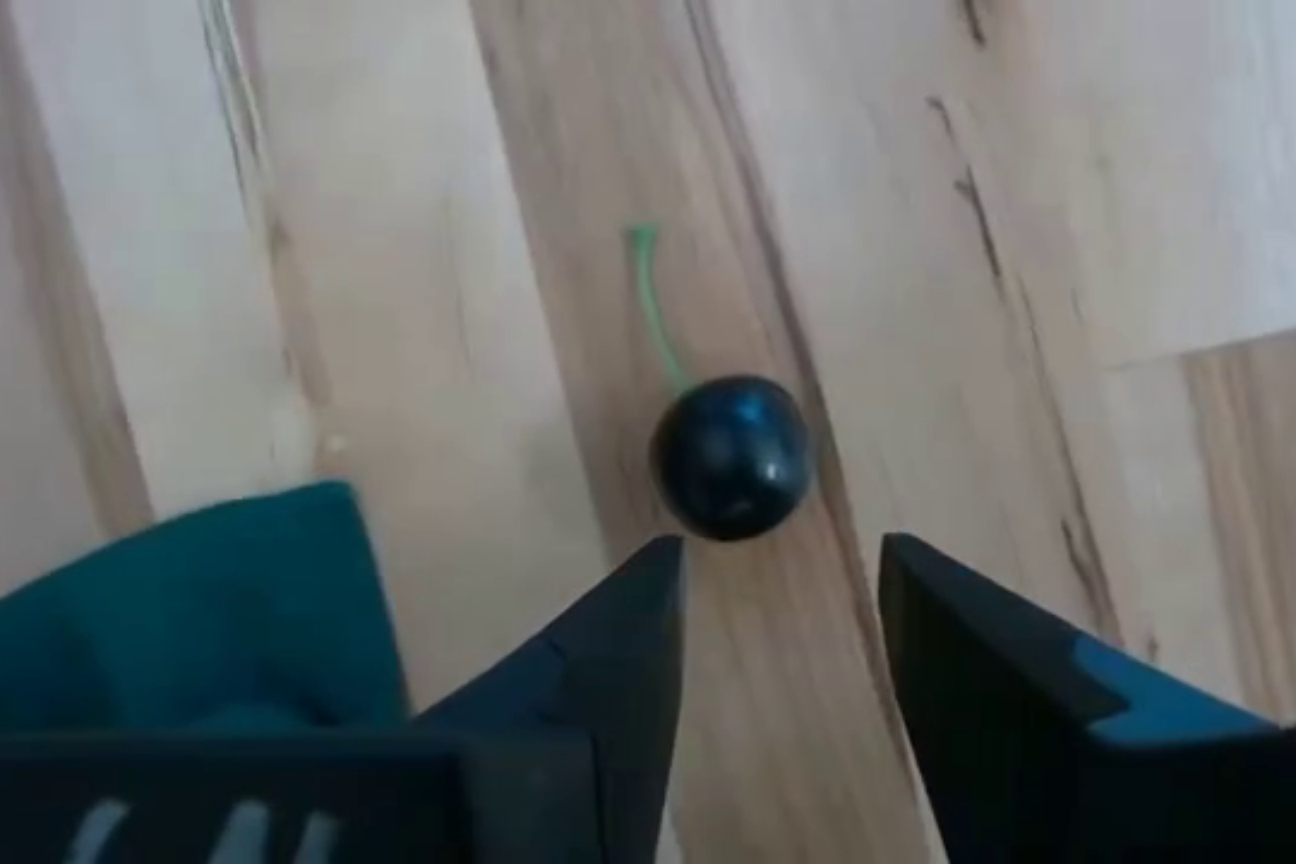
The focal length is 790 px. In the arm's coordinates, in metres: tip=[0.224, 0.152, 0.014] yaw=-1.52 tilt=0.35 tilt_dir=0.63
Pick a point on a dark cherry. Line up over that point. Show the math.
Dark cherry: at (733, 459)
Spot straight below the gripper: (805, 536)
Offset right in the image ~ -0.009 m
Offset up in the image ~ 0.014 m
Image right, in the arm's axes = (cos(yaw), sin(yaw)) = (cos(-1.52), sin(-1.52)) = (0.051, -0.999)
Image up, in the arm's axes = (-sin(yaw), cos(yaw)) = (0.999, 0.051)
Move = offset right * image right + offset up * image up = -0.009 * (0.051, -0.999) + 0.014 * (0.999, 0.051) = (0.014, 0.010) m
Goal = tip + move = (0.224, 0.152) + (0.014, 0.010) = (0.238, 0.162) m
Distance to move = sqrt(0.014**2 + 0.010**2) = 0.017 m
Lined up to begin with (within 0.02 m)? 0.017 < 0.02, so yes
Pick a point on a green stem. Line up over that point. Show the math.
Green stem: at (642, 236)
Spot straight below the gripper: (805, 536)
Offset right in the image ~ -0.028 m
Offset up in the image ~ 0.051 m
Image right, in the arm's axes = (cos(yaw), sin(yaw)) = (cos(-1.52), sin(-1.52)) = (0.051, -0.999)
Image up, in the arm's axes = (-sin(yaw), cos(yaw)) = (0.999, 0.051)
Move = offset right * image right + offset up * image up = -0.028 * (0.051, -0.999) + 0.051 * (0.999, 0.051) = (0.050, 0.031) m
Goal = tip + move = (0.224, 0.152) + (0.050, 0.031) = (0.274, 0.183) m
Distance to move = sqrt(0.050**2 + 0.031**2) = 0.059 m
Lined up to begin with (within 0.02 m)? 0.059 >= 0.02, so no
